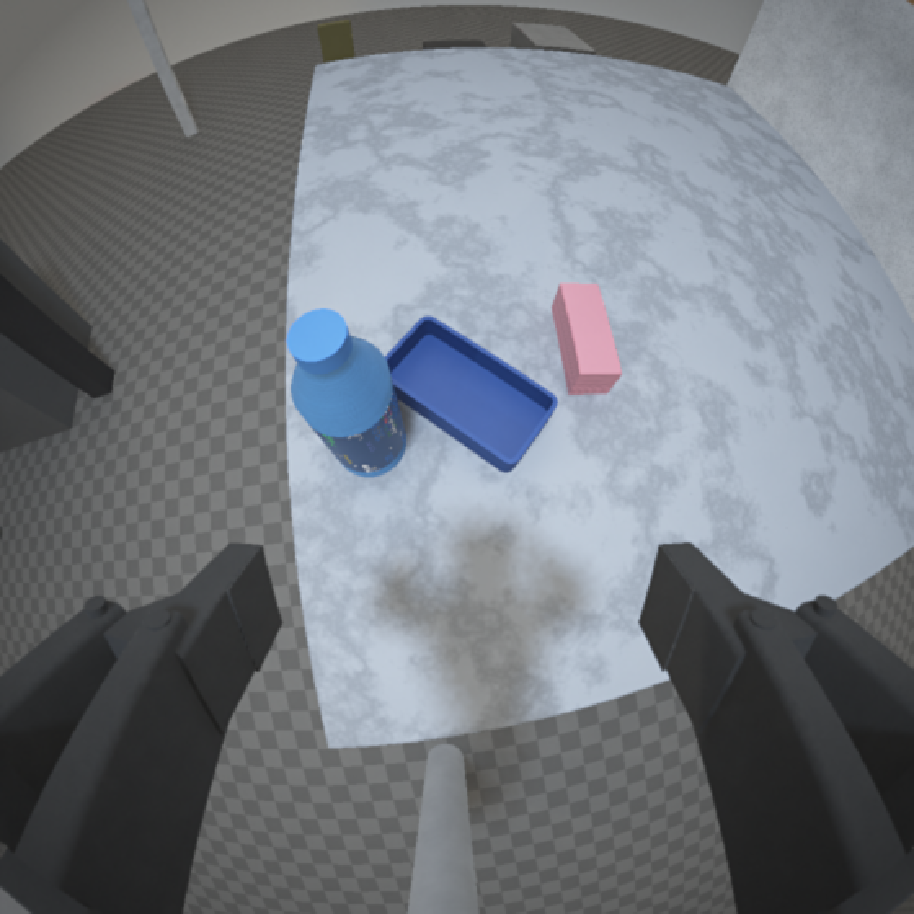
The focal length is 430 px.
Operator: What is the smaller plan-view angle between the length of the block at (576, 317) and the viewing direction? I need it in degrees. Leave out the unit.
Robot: 7
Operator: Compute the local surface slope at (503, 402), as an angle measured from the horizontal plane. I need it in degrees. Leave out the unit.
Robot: 0
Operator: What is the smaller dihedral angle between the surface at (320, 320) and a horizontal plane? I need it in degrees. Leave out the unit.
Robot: 0
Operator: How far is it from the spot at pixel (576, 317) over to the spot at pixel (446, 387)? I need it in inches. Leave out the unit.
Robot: 4.9
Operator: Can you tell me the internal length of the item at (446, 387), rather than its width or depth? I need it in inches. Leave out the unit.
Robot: 4.9
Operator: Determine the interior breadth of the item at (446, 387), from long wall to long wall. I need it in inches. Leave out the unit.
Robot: 2.4
